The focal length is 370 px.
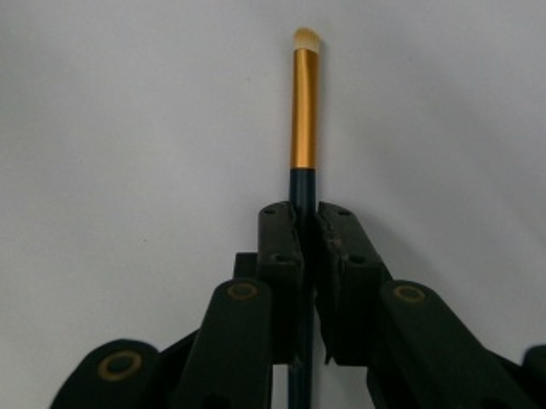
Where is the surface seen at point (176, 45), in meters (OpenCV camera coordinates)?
(-0.032, -0.054, 0.124)

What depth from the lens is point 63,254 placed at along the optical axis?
119 mm

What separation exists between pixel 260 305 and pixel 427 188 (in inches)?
2.91

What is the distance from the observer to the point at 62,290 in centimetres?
11.8

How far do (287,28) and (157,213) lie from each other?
0.243 ft

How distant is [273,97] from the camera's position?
0.12 meters

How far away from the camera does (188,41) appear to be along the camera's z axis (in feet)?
0.41

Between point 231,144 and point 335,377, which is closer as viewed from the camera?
point 335,377

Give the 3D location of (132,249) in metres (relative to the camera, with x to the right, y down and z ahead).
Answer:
(-0.045, 0.015, 0.118)

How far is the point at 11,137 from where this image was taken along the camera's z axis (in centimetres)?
12.5

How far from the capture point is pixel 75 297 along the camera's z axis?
11.8 centimetres

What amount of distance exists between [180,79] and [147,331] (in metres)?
0.08

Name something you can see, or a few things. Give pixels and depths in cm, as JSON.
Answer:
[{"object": "thin makeup brush", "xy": [304, 109], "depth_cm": 10.8}]

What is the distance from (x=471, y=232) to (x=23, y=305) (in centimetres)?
14.3

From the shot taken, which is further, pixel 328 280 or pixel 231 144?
pixel 231 144

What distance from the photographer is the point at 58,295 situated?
118mm

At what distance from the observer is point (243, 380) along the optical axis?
4.7cm

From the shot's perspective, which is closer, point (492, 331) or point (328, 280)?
point (328, 280)
